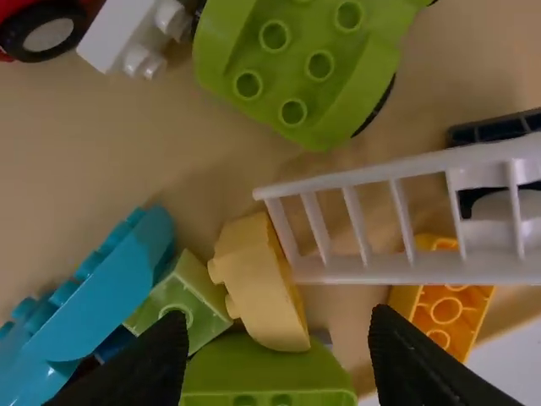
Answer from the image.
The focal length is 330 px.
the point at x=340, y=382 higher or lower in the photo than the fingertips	lower
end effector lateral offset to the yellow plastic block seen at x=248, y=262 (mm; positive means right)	-11
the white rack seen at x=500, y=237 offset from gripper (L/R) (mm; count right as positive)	+71
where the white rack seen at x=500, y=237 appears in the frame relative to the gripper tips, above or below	above
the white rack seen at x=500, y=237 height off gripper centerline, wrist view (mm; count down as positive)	-18
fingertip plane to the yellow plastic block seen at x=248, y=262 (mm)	29
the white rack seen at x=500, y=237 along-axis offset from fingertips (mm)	19
